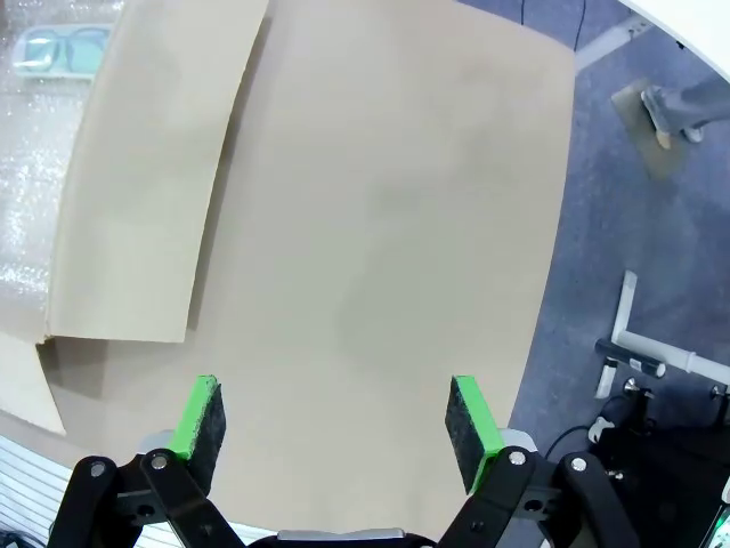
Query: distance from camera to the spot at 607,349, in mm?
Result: 1326 mm.
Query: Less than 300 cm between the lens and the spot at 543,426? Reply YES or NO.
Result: YES.
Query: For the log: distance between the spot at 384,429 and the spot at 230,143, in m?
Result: 0.314 m.
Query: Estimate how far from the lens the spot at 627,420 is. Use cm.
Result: 140.5 cm.
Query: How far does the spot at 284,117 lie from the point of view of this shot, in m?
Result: 0.358 m.
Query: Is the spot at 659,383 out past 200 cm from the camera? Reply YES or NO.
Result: NO.
